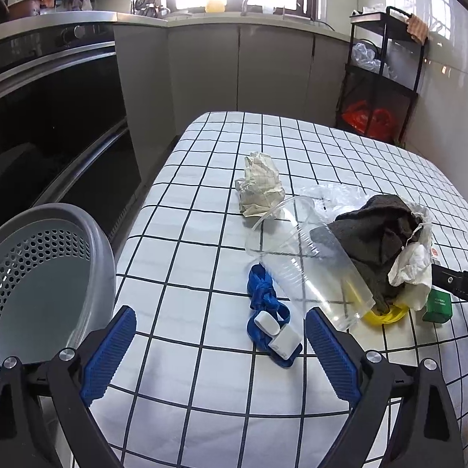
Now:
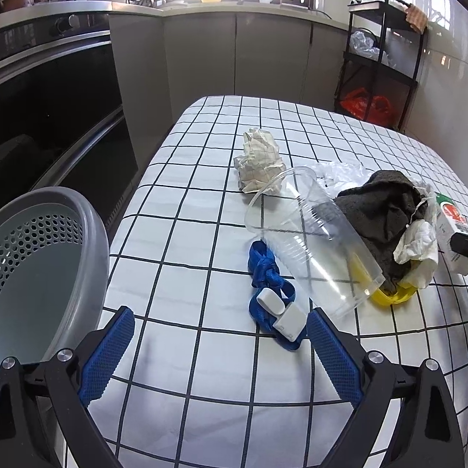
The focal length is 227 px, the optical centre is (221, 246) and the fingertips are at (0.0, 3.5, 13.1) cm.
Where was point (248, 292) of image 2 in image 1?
[247, 314]
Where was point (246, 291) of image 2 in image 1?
[245, 312]
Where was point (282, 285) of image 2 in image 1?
[278, 308]
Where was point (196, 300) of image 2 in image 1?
[198, 319]
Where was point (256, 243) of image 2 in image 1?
[255, 267]
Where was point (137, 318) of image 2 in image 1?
[141, 335]
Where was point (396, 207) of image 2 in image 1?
[391, 232]
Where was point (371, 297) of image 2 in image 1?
[364, 318]
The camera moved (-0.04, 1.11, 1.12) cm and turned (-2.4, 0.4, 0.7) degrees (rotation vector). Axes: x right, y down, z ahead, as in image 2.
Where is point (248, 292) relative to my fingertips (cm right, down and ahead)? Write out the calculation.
Match in image 1: (247, 314)
Lens distortion: too large to triangulate
Depth by eye ≈ 16.0 cm
Right of the camera = (x - centre x) · depth / focal length = (248 - 221) · 16.0 / 227 = 1.9 cm
Down from the camera = (y - centre y) · depth / focal length = (292 - 246) · 16.0 / 227 = 3.2 cm
Offset = (right, down, depth) - fingertips = (1.9, 3.2, 16.0) - (0.0, 3.5, 13.1) = (1.9, -0.3, 2.9) cm
Is that point where the fingertips would close? no
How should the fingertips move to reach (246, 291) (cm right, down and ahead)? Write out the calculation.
Match in image 1: (245, 312)
Lens distortion: too large to triangulate
Depth by eye ≈ 16.1 cm
Right of the camera = (x - centre x) · depth / focal length = (246 - 221) · 16.1 / 227 = 1.8 cm
Down from the camera = (y - centre y) · depth / focal length = (291 - 246) · 16.1 / 227 = 3.2 cm
Offset = (right, down, depth) - fingertips = (1.8, 3.2, 16.1) - (0.0, 3.5, 13.1) = (1.8, -0.3, 3.0) cm
Is that point where the fingertips would close? no
